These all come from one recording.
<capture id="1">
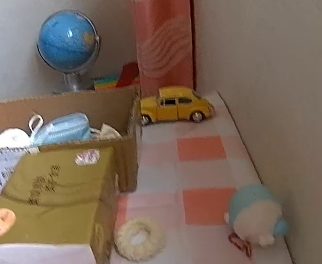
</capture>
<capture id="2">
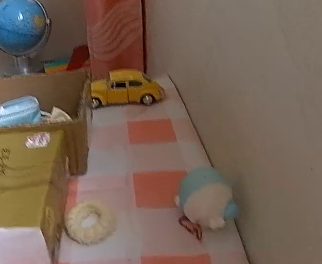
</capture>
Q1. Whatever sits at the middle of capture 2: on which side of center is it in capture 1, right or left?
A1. Right

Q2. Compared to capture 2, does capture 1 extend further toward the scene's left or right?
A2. Left

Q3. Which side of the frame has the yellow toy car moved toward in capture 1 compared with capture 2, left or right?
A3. Right

